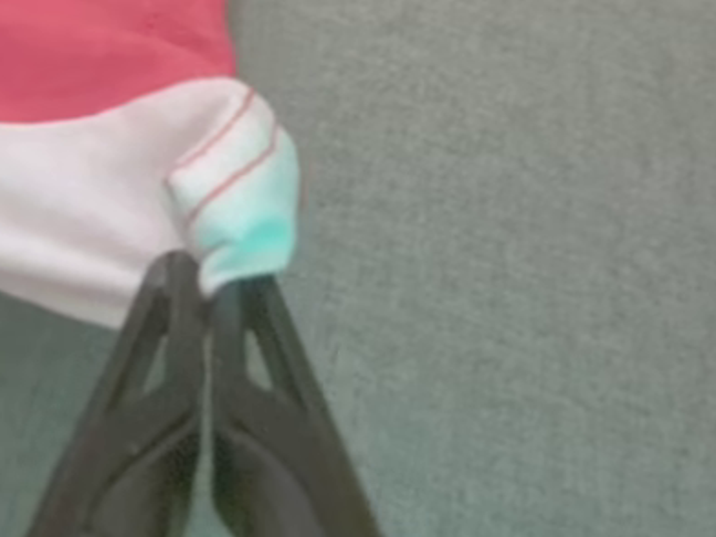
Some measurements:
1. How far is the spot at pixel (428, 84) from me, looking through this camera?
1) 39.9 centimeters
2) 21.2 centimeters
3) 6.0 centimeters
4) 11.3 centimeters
2
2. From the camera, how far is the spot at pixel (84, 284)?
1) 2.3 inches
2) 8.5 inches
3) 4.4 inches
3
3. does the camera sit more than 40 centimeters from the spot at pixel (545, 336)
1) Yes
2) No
2
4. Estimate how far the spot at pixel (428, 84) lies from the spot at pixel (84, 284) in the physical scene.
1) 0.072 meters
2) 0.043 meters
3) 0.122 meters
3
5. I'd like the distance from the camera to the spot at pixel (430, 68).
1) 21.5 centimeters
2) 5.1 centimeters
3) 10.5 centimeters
1
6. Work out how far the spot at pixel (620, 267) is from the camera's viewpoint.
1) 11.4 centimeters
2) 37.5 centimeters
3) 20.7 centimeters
3
